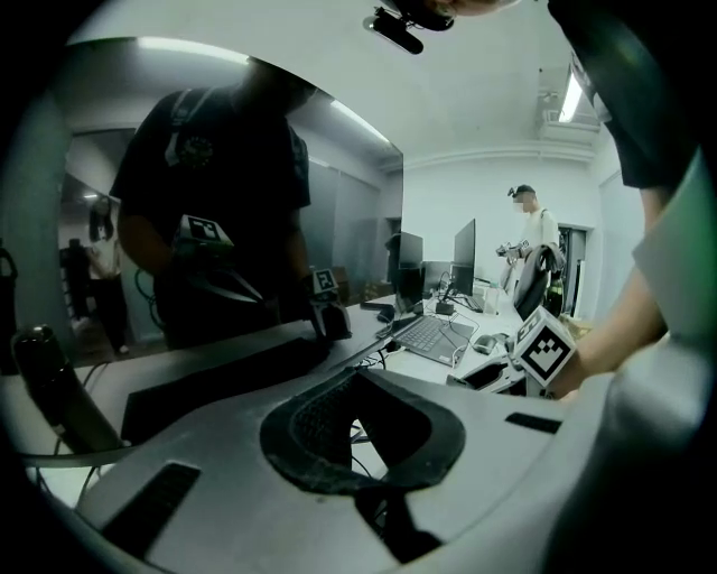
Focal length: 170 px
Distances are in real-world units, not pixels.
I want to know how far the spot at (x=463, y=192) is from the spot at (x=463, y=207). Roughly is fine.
About 0.3 m
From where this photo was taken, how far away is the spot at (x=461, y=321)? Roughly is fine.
About 0.7 m
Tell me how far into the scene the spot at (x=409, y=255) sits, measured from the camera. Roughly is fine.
About 1.3 m
